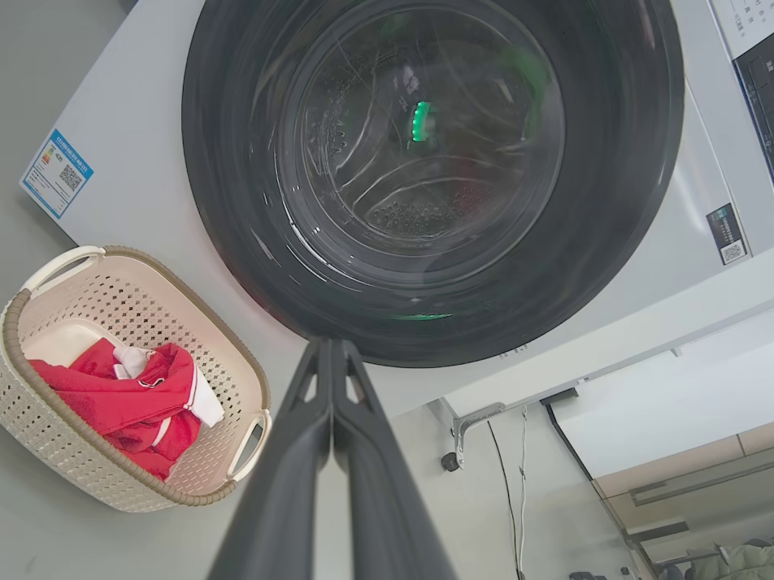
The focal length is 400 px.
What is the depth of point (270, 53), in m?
0.383
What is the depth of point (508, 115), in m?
0.385
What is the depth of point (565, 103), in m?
0.352
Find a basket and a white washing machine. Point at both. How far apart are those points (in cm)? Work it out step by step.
Basket: at (119, 299), depth ≈ 49.4 cm
White washing machine: at (552, 128), depth ≈ 36.8 cm
Gap in the image plane ≈ 50.2 cm
Depth gap = 49.4 − 36.8 = 12.6 cm
Straight-line distance = √(gap in the image plane² + depth gap²) = √(50.2² + 12.6²) = 51.8 cm
